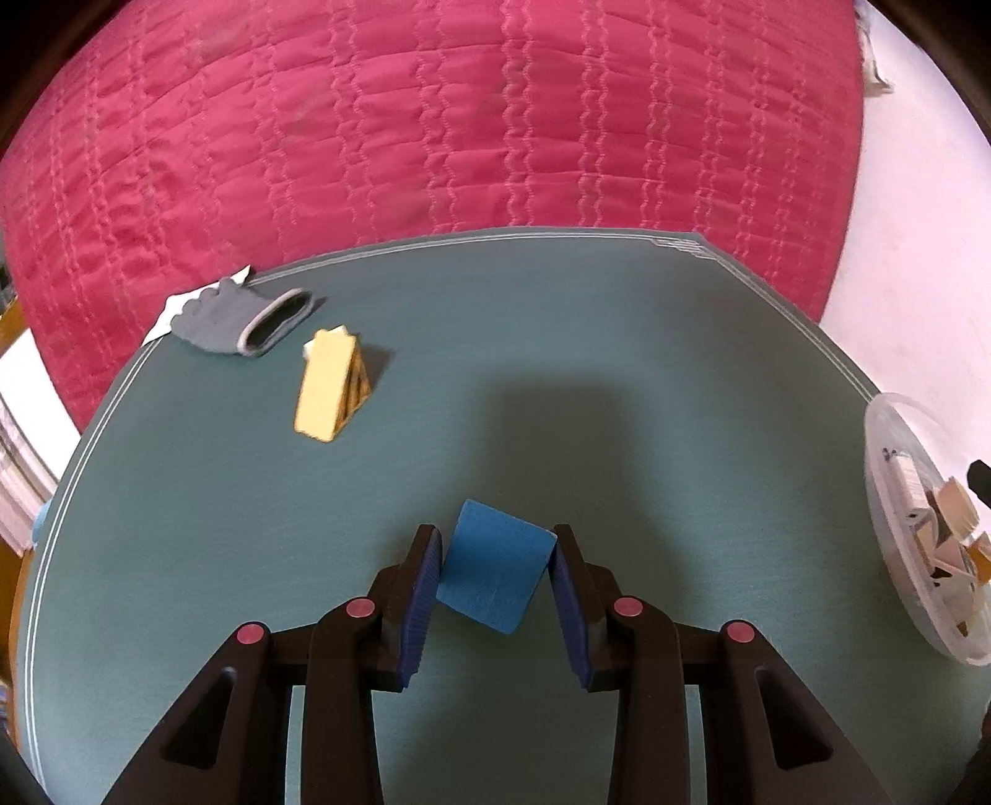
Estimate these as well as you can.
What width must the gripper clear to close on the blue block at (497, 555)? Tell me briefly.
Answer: Best guess: 2.9 centimetres.
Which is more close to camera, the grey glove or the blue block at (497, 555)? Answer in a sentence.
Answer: It looks like the blue block is nearer.
